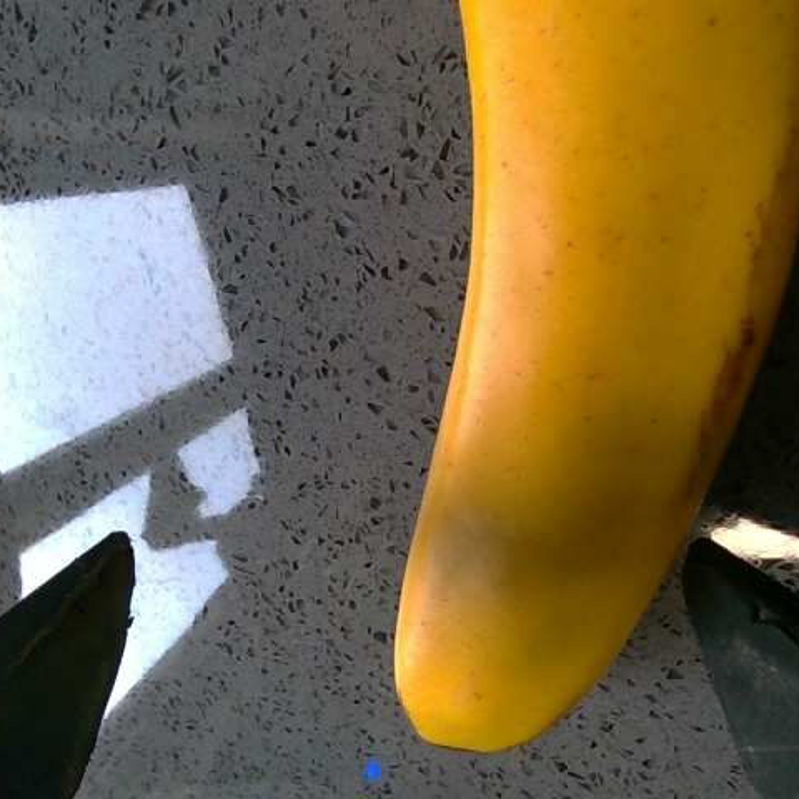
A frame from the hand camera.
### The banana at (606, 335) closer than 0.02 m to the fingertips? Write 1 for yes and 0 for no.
0

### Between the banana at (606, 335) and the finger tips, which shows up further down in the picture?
the finger tips

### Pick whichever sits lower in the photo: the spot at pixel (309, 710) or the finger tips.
the spot at pixel (309, 710)

